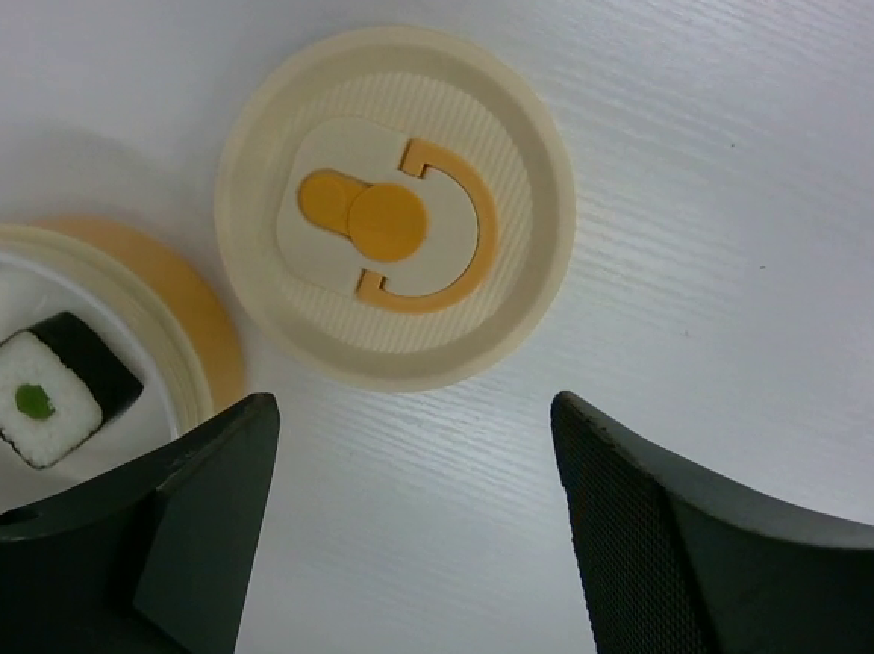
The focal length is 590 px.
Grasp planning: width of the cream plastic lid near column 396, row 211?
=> 11.5 cm
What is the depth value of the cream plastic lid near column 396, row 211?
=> 18.7 cm
